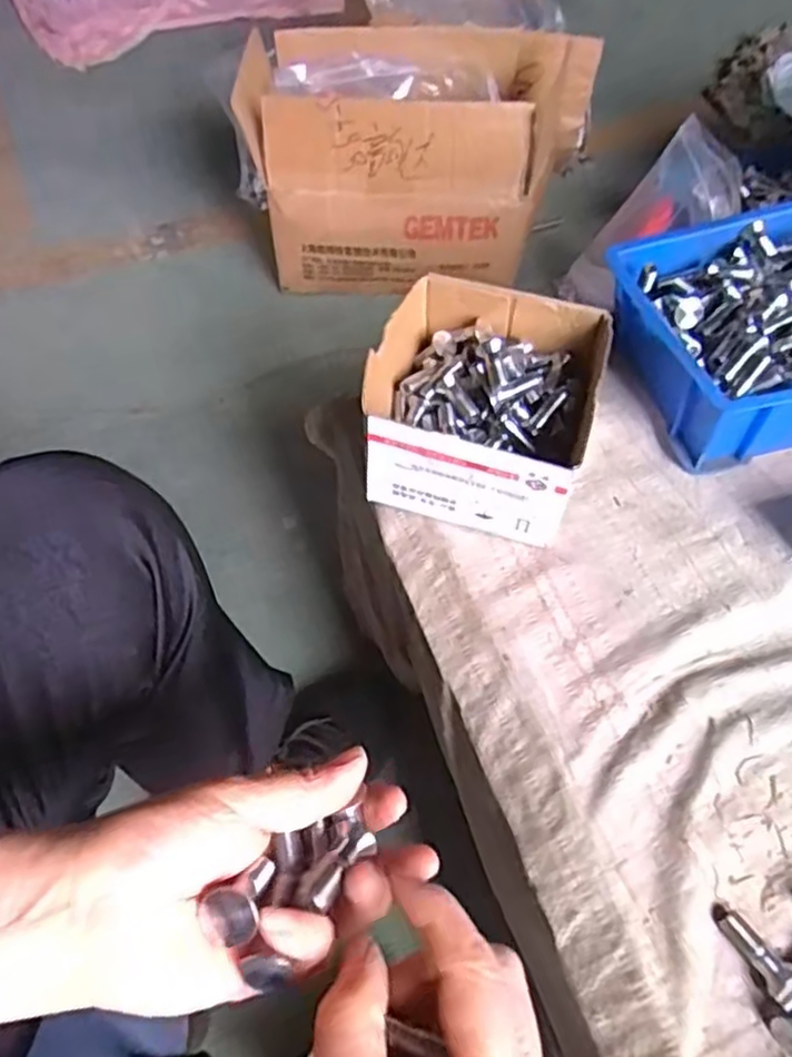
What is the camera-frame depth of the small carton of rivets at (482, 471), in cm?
50.5
